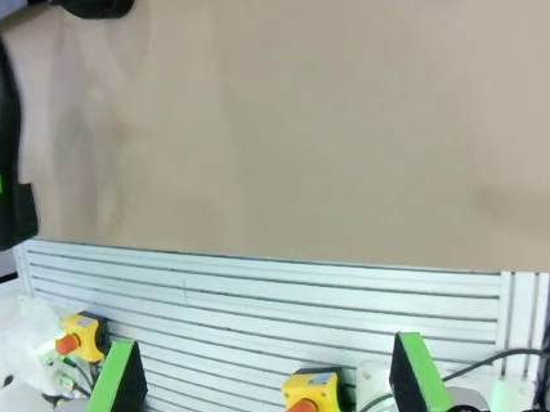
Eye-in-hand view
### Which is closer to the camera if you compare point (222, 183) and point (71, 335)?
Point (222, 183) is closer.

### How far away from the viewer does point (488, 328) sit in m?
It's about 0.522 metres away.

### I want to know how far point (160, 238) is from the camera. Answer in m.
I'd estimate 0.558 metres.

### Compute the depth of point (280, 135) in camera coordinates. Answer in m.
About 0.456 metres from the camera.

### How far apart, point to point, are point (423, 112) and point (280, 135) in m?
I'd say 0.141 metres.

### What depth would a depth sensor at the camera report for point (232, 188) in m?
Around 0.494 metres.

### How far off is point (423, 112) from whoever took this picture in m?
Depth: 0.387 metres.

